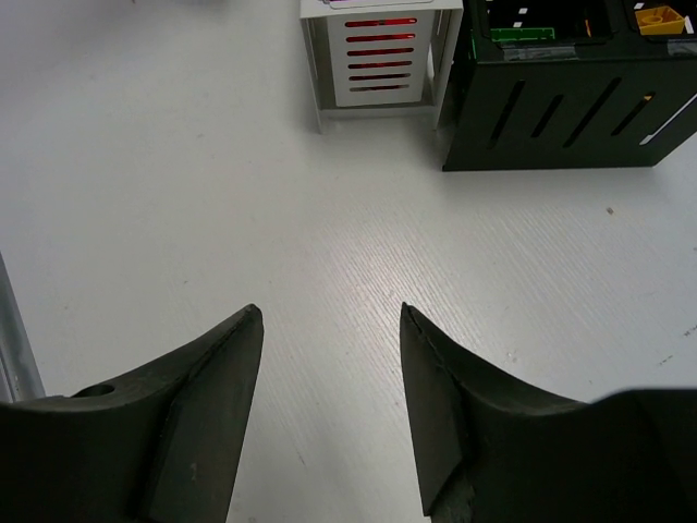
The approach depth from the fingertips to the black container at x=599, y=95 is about nineteen centimetres.
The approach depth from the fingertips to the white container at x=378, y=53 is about twenty-five centimetres.
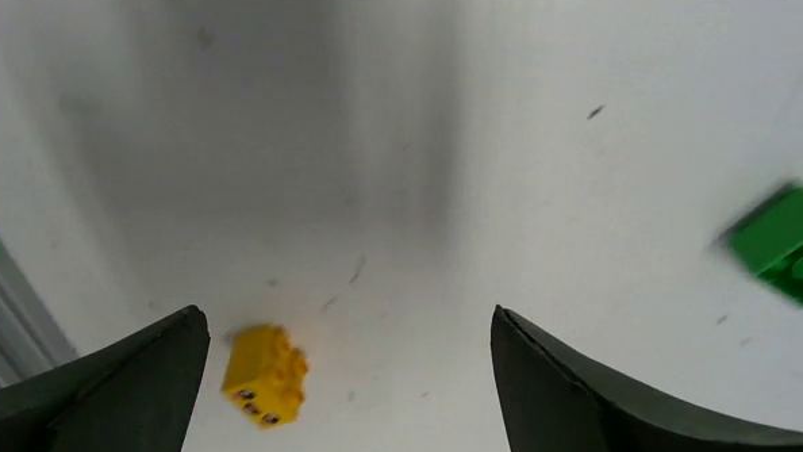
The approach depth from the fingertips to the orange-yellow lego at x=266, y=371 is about two centimetres.
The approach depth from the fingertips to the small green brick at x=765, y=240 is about four centimetres.
